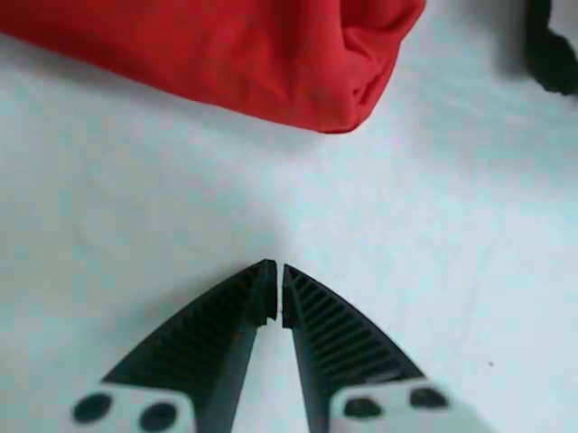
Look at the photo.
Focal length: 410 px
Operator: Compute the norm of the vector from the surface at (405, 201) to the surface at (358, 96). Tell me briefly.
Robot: I'd say 0.037 m.
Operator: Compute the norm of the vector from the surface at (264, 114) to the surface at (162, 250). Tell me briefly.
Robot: I'd say 0.051 m.
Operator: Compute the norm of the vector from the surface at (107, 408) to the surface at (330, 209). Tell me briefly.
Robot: I'd say 0.081 m.
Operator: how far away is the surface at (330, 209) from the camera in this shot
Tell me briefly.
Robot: It's roughly 0.129 m from the lens.
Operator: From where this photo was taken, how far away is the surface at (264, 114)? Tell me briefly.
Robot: About 0.121 m from the camera.
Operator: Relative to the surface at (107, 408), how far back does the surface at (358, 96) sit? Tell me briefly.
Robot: Around 0.049 m, I think.
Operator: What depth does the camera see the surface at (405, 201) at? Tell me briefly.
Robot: Estimated at 0.132 m.
